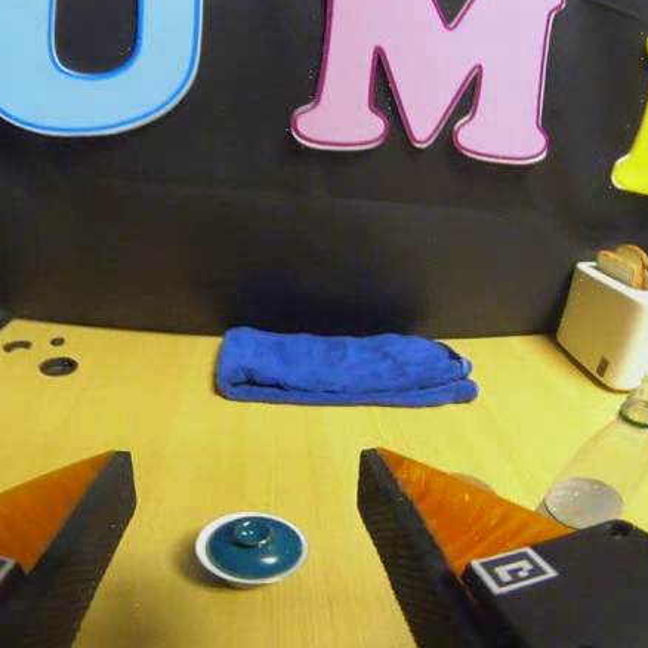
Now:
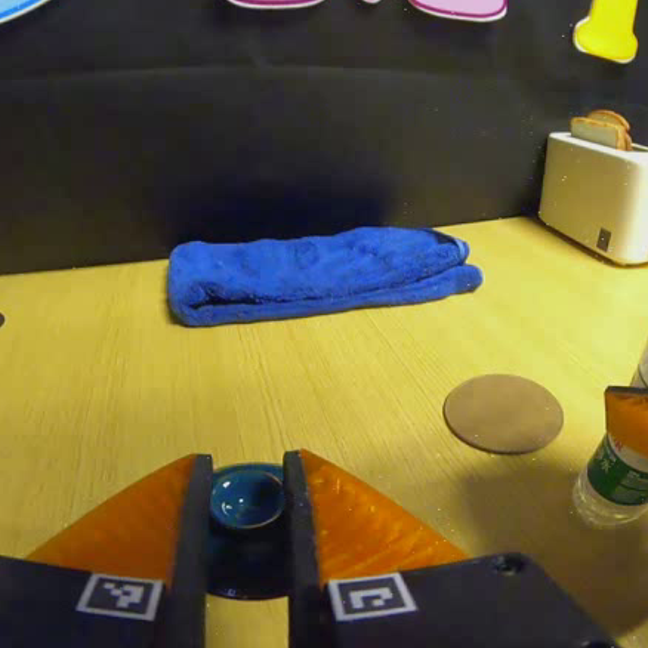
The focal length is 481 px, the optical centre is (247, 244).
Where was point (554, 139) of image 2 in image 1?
[579, 269]
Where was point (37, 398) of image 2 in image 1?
[94, 437]
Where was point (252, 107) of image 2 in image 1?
[309, 226]
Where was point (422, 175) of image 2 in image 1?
[451, 293]
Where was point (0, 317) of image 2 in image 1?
[74, 363]
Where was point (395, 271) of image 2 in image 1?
[405, 378]
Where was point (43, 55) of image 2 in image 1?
[142, 162]
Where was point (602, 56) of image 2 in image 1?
[639, 192]
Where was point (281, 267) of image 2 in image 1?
[313, 361]
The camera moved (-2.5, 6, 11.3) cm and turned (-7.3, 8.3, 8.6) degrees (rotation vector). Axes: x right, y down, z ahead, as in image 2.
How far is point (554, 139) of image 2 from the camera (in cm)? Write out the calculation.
In image 1: (579, 269)
Lens distortion: too large to triangulate
Estimated depth ~ 59.3 cm
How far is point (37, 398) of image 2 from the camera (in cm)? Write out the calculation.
In image 1: (94, 437)
Lens distortion: too large to triangulate
Estimated depth ~ 36.8 cm
